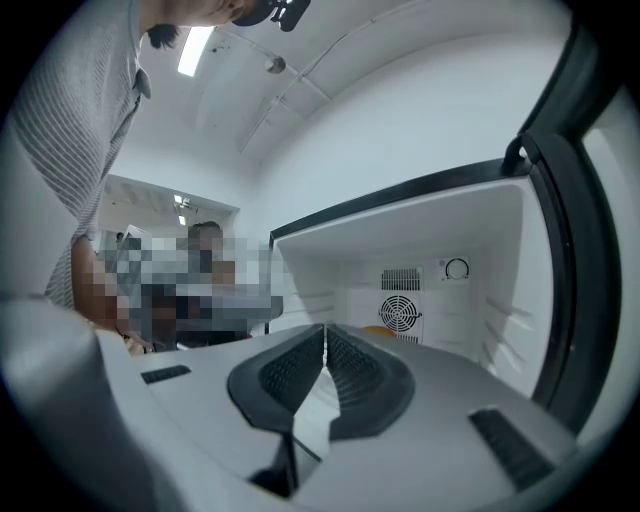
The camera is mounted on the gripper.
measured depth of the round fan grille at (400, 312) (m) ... 0.302
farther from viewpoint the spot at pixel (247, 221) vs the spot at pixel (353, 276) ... spot at pixel (247, 221)
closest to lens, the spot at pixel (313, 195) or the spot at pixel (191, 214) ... spot at pixel (313, 195)
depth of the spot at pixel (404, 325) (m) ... 0.292
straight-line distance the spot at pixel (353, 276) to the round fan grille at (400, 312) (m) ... 0.153
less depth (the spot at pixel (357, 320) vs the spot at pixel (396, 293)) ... spot at pixel (396, 293)
